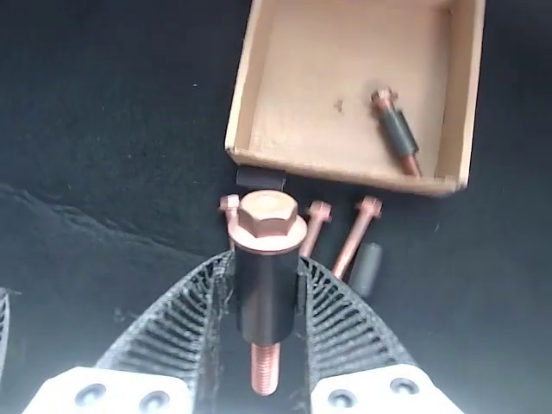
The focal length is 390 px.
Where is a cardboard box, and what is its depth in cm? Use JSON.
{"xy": [251, 103], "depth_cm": 29.1}
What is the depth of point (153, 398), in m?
0.07
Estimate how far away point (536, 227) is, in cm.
28.0
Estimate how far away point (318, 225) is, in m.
0.28
